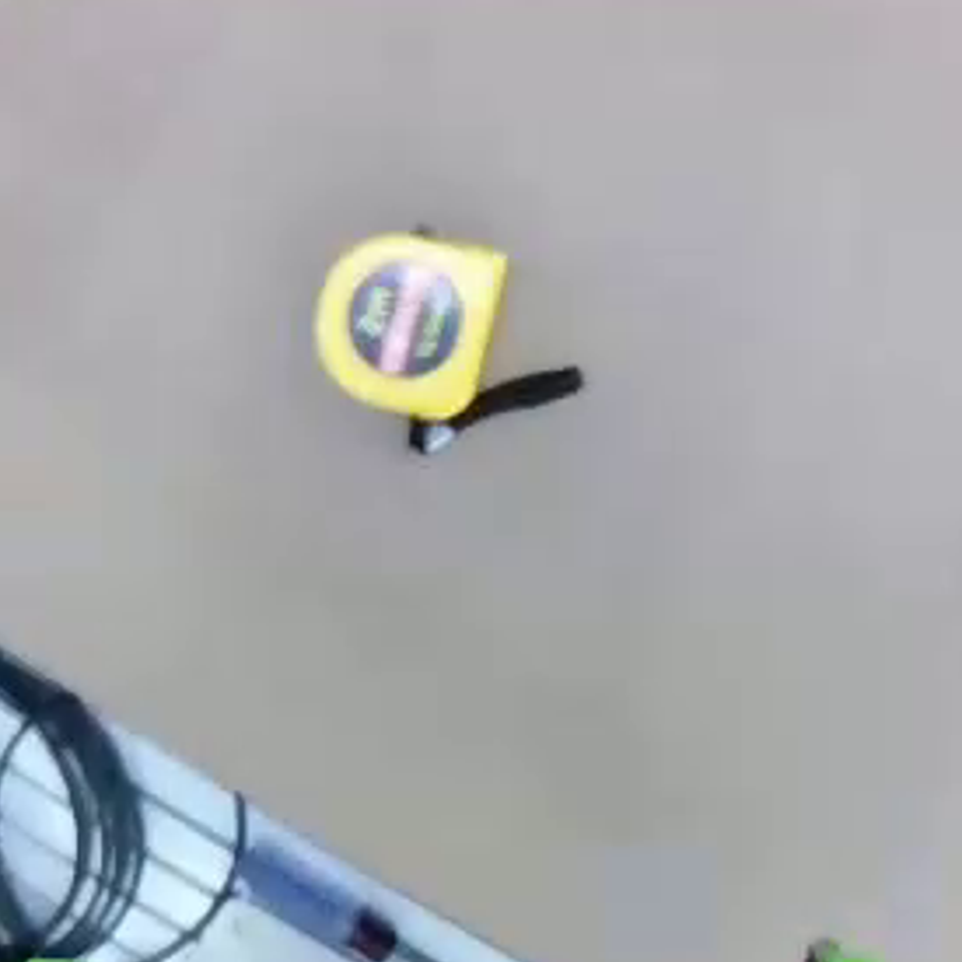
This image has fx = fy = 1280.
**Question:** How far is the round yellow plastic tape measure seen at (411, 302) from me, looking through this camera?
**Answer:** Approx. 41.6 centimeters

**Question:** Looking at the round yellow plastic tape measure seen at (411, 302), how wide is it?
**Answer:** Approx. 5.9 centimeters

